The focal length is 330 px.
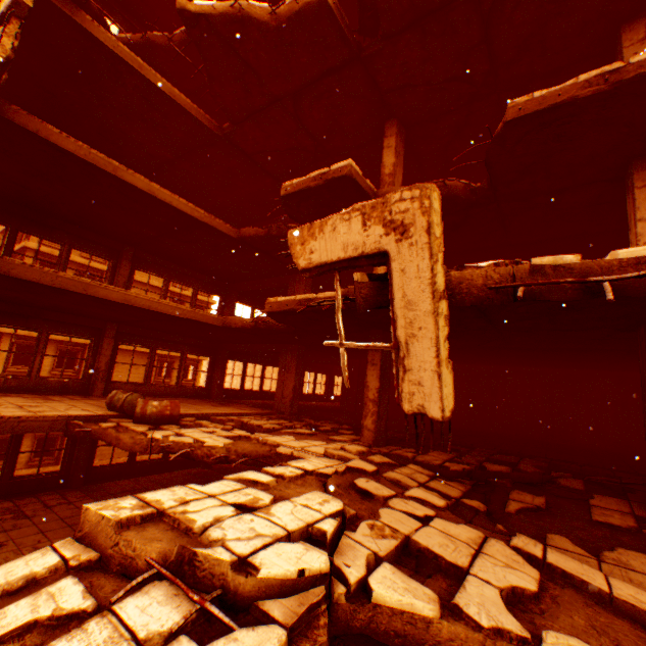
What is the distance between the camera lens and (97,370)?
1157 centimetres

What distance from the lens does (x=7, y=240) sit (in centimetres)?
995

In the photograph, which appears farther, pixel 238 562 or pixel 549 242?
pixel 549 242

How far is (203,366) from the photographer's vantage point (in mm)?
73260

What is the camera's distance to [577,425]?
11493mm

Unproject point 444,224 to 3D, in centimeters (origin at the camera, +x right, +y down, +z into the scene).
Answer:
(322, -262, 865)

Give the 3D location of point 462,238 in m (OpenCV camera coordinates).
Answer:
(4.02, -2.43, 9.36)

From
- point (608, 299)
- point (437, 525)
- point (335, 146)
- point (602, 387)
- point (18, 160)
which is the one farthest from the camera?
point (602, 387)

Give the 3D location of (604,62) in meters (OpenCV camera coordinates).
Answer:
(6.18, -5.70, 7.14)

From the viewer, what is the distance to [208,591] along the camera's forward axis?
2278 mm

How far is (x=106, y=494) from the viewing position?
10625mm

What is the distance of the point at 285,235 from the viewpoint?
403 inches

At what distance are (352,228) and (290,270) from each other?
35.8 feet

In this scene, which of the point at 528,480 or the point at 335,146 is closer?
the point at 528,480

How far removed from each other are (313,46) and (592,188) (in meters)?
6.81

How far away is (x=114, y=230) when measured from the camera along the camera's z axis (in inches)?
442

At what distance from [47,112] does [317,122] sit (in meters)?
8.54

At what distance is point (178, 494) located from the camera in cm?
340

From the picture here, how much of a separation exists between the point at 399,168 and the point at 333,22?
359 cm

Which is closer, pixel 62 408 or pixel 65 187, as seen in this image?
pixel 62 408

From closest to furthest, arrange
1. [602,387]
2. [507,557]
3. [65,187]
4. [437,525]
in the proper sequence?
[507,557] < [437,525] < [65,187] < [602,387]

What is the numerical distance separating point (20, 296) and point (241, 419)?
6.64 meters

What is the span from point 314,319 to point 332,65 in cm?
613
